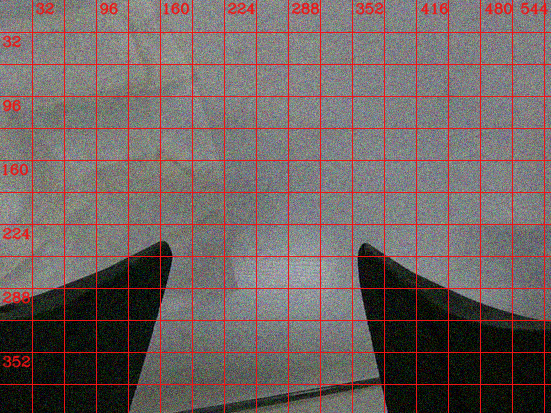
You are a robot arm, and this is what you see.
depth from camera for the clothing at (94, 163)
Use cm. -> 24.2
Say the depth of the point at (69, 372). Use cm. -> 7.8
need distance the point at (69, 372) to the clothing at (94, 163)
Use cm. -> 19.7
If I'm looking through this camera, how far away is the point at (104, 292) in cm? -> 9.3
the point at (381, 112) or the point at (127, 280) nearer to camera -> point at (127, 280)
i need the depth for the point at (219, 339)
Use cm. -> 31.6
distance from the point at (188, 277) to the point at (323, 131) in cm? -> 17.4
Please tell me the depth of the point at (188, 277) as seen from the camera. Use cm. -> 29.0
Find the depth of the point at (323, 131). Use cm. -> 30.5
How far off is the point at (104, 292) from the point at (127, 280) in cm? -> 1.4
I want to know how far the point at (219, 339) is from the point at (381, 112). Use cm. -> 26.3
